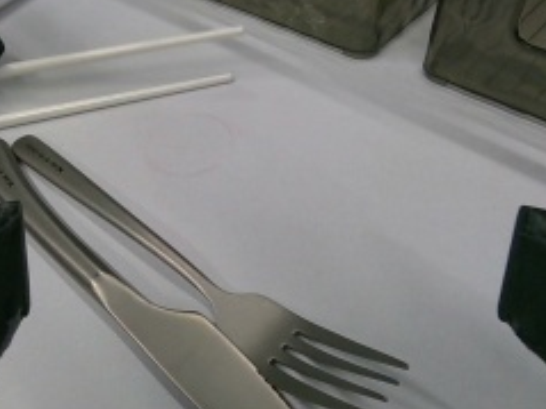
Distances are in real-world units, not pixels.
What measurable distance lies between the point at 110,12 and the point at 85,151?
0.125 meters

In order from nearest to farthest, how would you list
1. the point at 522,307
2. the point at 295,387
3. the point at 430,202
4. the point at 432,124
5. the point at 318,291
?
the point at 522,307
the point at 295,387
the point at 318,291
the point at 430,202
the point at 432,124

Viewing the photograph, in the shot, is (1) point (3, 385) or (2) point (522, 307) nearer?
(2) point (522, 307)

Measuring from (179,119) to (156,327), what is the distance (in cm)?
10.4

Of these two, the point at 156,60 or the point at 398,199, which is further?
the point at 156,60

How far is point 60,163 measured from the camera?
209 millimetres

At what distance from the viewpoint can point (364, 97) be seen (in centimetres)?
23.2

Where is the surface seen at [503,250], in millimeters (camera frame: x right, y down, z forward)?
(77, 15, 178)

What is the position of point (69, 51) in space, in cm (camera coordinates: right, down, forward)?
(-11.7, -8.8, 27.0)

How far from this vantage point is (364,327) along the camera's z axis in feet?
0.530

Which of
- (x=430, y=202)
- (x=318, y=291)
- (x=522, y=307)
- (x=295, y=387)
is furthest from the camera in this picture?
(x=430, y=202)

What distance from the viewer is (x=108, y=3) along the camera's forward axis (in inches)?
11.88

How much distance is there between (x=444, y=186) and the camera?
0.647 ft

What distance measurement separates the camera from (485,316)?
6.43 inches

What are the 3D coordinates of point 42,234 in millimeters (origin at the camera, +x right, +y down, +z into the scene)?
(-89, 12, 184)

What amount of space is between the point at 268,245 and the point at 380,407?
6.4 cm

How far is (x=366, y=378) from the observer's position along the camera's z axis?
15.1cm

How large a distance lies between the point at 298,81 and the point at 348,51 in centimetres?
3.3

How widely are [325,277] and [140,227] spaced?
0.071 m

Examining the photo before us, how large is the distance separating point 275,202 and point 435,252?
5.9 centimetres

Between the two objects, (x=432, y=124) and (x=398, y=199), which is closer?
(x=398, y=199)

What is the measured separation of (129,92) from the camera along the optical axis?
240mm

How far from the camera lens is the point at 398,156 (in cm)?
20.8
